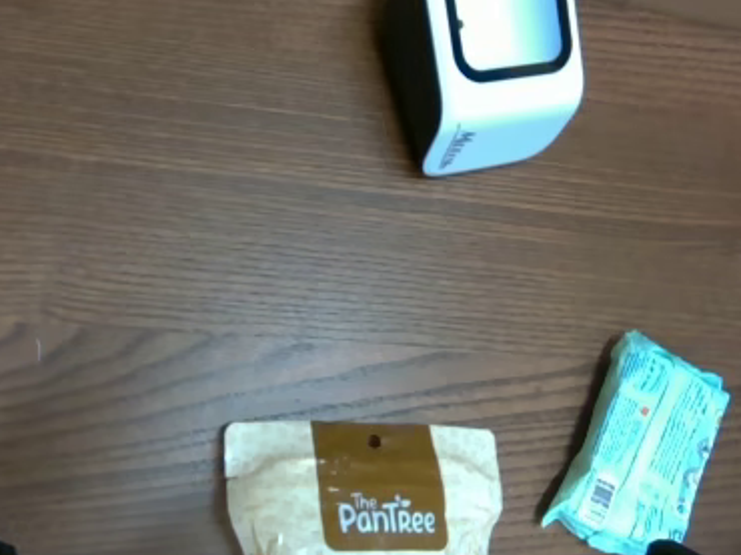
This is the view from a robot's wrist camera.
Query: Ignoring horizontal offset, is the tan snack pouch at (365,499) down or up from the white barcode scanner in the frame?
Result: down
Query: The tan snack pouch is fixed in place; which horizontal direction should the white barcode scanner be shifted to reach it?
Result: left
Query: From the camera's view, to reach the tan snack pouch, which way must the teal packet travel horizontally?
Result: left
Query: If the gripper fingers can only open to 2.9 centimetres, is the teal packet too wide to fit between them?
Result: yes
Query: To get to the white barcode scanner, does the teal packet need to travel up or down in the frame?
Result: up
